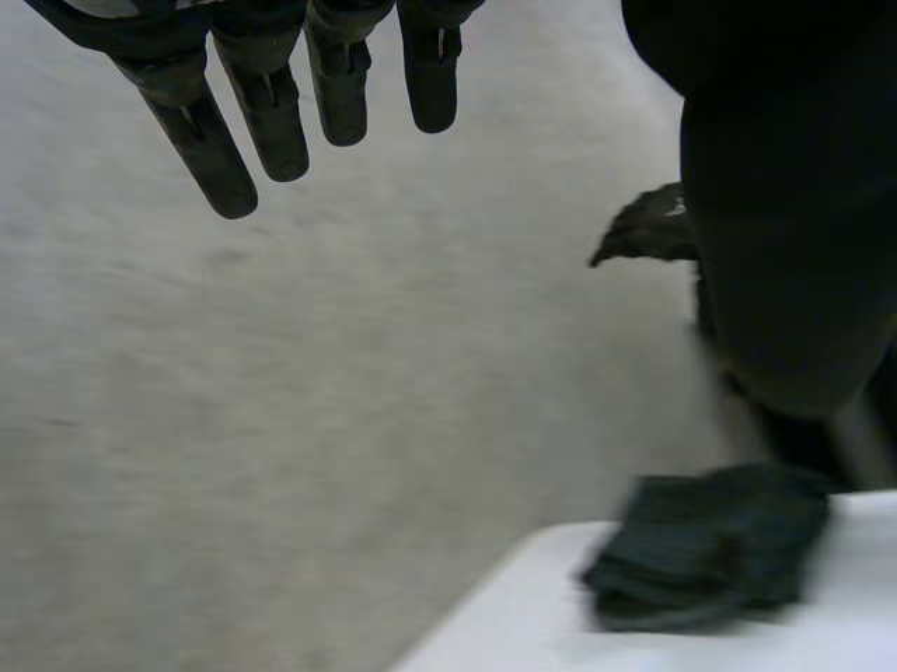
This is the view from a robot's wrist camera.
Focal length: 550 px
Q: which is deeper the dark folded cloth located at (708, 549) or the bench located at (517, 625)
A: The bench, by depth.
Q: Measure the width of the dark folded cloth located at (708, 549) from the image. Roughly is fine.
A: 23 centimeters
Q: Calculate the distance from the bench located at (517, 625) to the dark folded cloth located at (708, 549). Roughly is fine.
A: That's roughly 26 centimeters.
